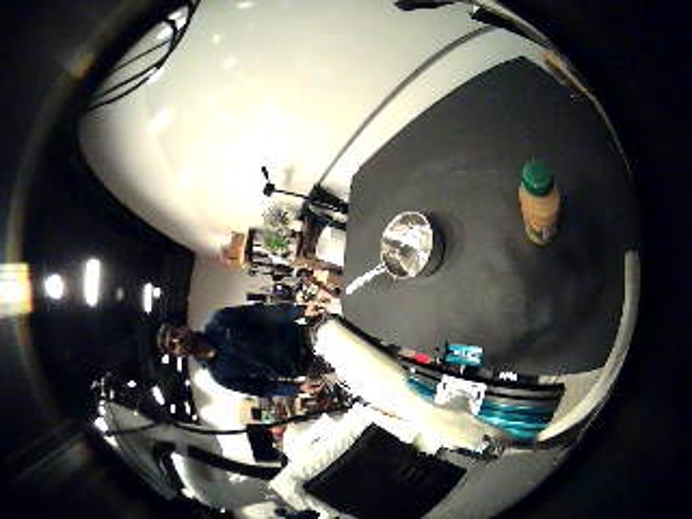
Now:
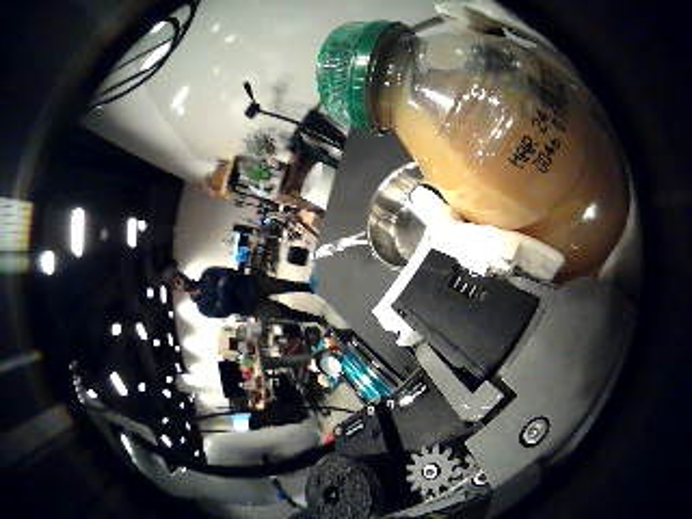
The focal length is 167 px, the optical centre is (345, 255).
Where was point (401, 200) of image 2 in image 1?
[400, 238]
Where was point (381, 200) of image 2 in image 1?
[387, 240]
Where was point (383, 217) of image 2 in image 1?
[390, 251]
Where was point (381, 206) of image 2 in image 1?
[387, 244]
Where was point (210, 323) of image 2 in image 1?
[230, 394]
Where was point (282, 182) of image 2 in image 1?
[298, 247]
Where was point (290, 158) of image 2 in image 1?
[301, 226]
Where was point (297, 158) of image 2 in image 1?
[307, 226]
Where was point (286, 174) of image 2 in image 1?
[301, 239]
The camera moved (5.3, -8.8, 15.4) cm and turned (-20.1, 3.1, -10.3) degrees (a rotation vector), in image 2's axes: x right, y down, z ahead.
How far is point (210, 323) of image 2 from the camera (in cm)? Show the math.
Match in image 1: (230, 394)
Lens distortion: too large to triangulate
Depth: about 443.3 cm
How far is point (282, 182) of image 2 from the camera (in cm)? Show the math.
Match in image 1: (298, 247)
Lens distortion: small
Without the rotation = (298, 247) rotated by (20.1, -3.1, 10.3) degrees = (291, 174)
Disparity in x = 291 - 282 = 9 px, too small to triangulate
Depth: about 126.8 cm
